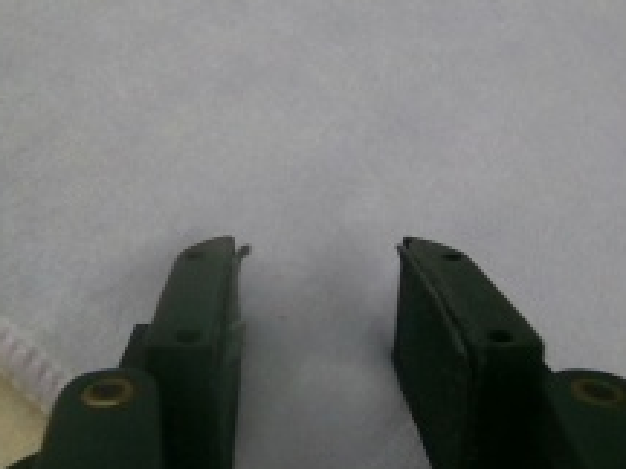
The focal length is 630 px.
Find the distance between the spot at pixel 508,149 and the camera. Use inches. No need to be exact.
Approximately 7 inches.
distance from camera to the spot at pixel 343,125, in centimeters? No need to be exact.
16 centimeters or so.
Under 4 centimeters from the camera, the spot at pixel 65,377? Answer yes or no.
no
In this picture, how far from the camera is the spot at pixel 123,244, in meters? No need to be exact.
Roughly 0.11 meters.
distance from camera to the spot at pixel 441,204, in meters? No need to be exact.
The depth is 0.16 meters.
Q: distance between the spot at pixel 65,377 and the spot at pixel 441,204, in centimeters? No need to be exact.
Straight line: 10 centimeters.
